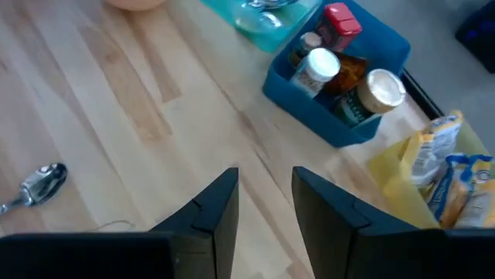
How broad is the white-capped jar @ (319, 68), in centimeters? 4.2 cm.
What's the depth of the tan lid @ (380, 88) in this frame, in centimeters? 33.8 cm.
length the white-capped jar @ (319, 68) please
Answer in centimeters. 6.1 cm.
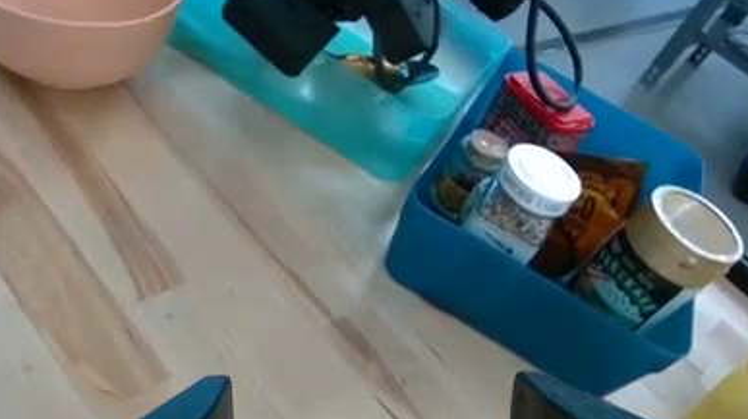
How broad is the tan lid @ (685, 236), in centimeters? 5.5 cm.
What's the depth of the tan lid @ (685, 236) in this frame, in centimeters? 35.5 cm.
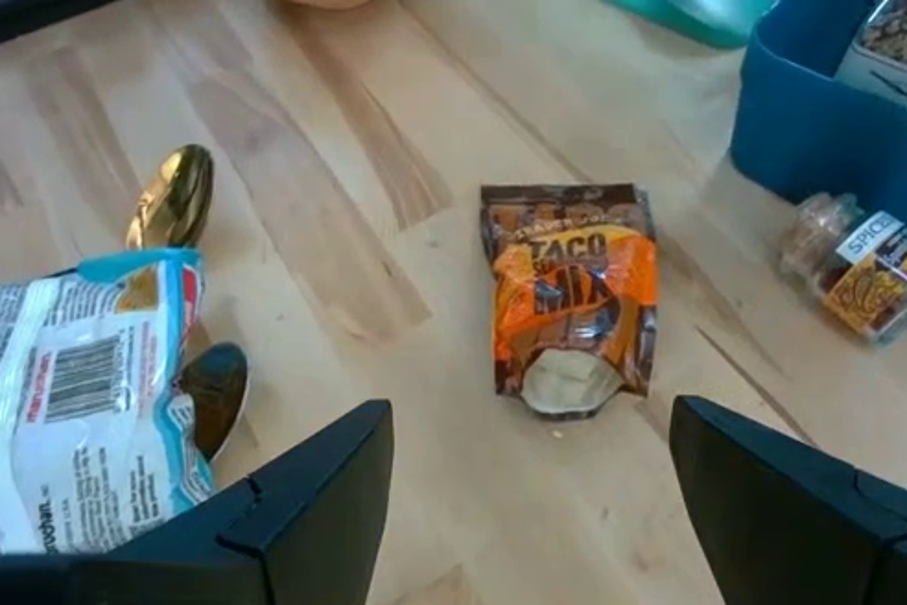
How broad is the packet @ (568, 233), in centimeters? 6.3 cm.
What's the depth of the spoon @ (170, 214) in this frame, in centimeters? 26.9 cm.
